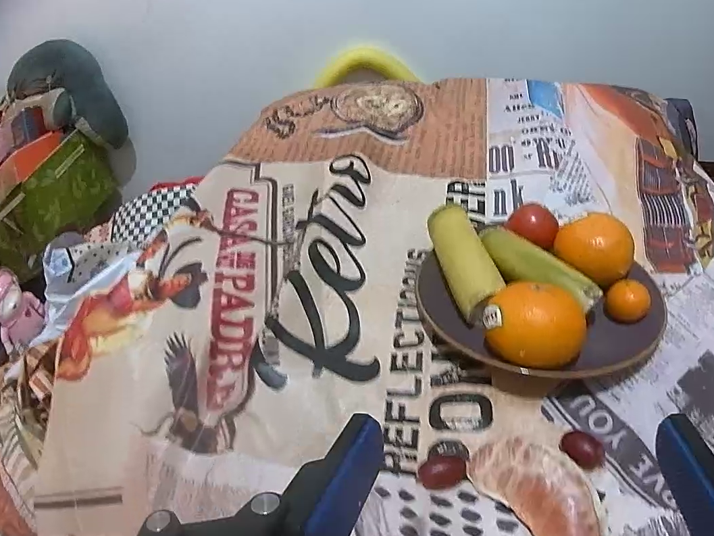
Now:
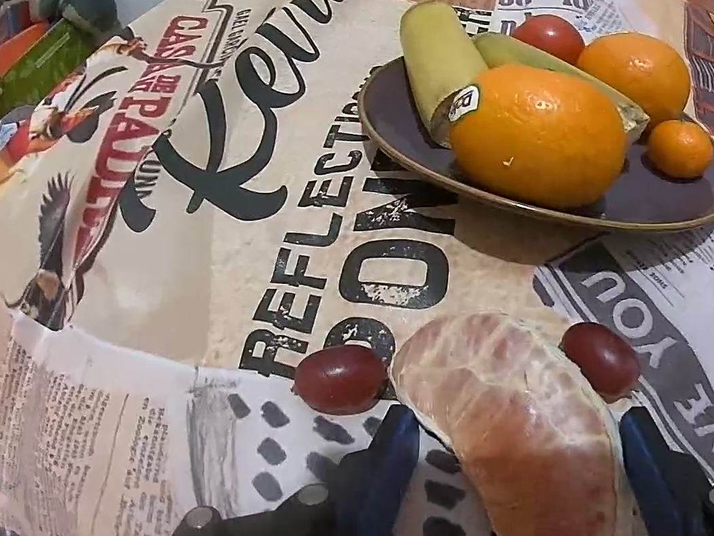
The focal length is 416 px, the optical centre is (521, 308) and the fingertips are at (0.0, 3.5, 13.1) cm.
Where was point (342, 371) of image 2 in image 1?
[442, 470]
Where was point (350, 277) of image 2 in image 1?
[435, 416]
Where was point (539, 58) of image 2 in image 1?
[529, 255]
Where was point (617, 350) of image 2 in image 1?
[592, 444]
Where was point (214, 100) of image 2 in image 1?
[301, 287]
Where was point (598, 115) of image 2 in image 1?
[568, 316]
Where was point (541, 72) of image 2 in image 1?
[535, 292]
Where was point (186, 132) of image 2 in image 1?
[289, 314]
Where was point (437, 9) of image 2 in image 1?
[453, 218]
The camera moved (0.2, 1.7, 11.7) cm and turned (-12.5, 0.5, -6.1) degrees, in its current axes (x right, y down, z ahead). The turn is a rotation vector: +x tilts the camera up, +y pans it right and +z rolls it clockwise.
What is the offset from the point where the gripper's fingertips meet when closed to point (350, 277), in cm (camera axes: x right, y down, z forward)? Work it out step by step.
In image 1: (435, 416)
Lens distortion: small
With the camera's turn undone = (435, 416) rotated by (12.5, -0.5, 6.1) degrees = (428, 314)
Disparity in x = 428 − 350 = 78 px
Pixels from centre = 428 − 521 = -93 px
Depth = (focal length × move right − pixels from centre × move ahead) / disparity = (416 × 0.2 − (-93) × 11.7) / 78 = (83.2 − (-1088.1)) / 78 = 1171.3 / 78 = 15.0 cm
Right of the camera ≈ -6.5 cm
Down from the camera ≈ -1.2 cm
From the fingertips = (right, down, depth) − fingertips = (-6.5, -1.2, 15.0) − (0.0, 3.5, 13.1) = (-6.5, -4.7, 1.9) cm
If I closed now, would that point be between the fingertips? no
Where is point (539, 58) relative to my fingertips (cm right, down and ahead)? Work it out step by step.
In image 1: (529, 255)
Lens distortion: too large to triangulate
Depth by eye ≈ 18.0 cm
Right of the camera ≈ 0.9 cm
Down from the camera ≈ -12.4 cm
From the fingertips = (right, down, depth) − fingertips = (0.9, -12.4, 18.0) − (0.0, 3.5, 13.1) = (0.9, -15.9, 4.9) cm
If I closed now, would that point be between the fingertips? no
